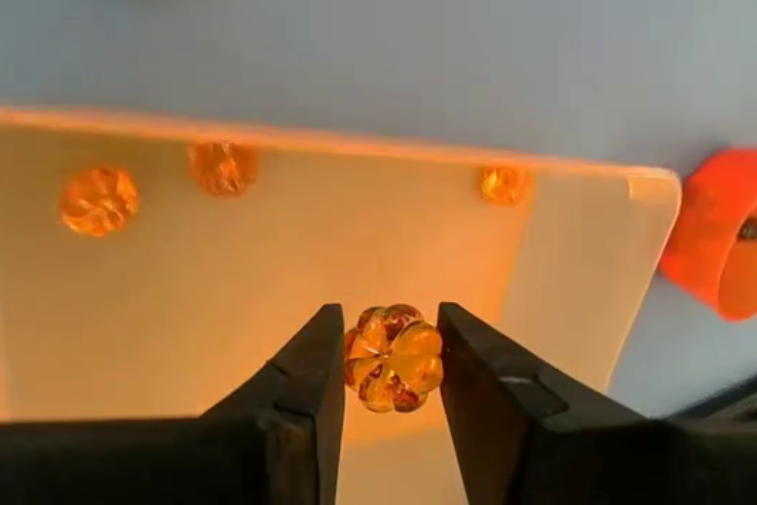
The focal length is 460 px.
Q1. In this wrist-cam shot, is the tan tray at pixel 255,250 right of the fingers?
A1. No

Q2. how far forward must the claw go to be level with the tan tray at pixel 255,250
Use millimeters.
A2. Roughly 80mm

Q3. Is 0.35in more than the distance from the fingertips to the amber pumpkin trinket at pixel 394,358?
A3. No

